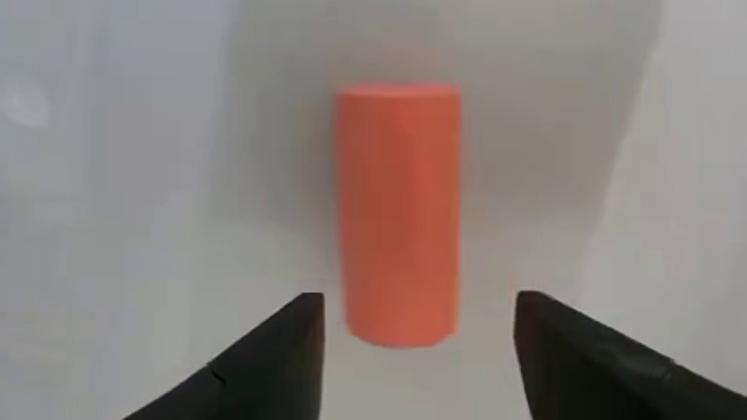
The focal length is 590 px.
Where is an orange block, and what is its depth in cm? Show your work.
Pixel: (395, 212)
Edges: (397, 85), (397, 347)
Span in the image = 347 - 85 = 262 px
True span ≈ 5.8 cm
Depth = focal length · true span / span in the image = 590 · 5.8 / 262 = 13.1 cm
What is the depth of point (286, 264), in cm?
16.4
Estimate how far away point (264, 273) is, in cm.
16.5
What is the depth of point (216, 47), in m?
0.147
